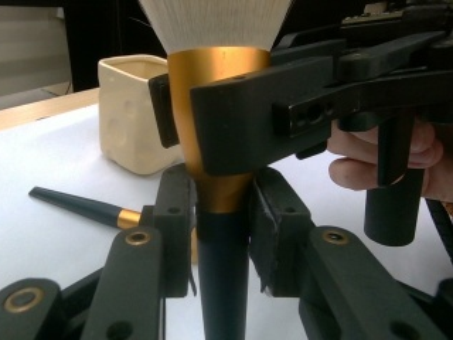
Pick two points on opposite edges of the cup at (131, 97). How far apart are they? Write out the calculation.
Physical size ≈ 12.9 cm
Edge pixels: (125, 55), (144, 173)
Size in pixels = √((144 − 125)² + (173 − 55)²) = 120 px
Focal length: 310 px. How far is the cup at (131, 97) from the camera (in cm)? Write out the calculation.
Distance = focal length × physical size ÷ size in pixels = 310 × 12.9 ÷ 120 = 33.3 cm
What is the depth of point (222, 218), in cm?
8.1
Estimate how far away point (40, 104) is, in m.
0.494
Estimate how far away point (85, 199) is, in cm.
27.0
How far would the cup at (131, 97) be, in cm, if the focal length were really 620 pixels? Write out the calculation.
Distance = focal length × physical size ÷ size in pixels = 620 × 12.9 ÷ 120 = 66.7 cm
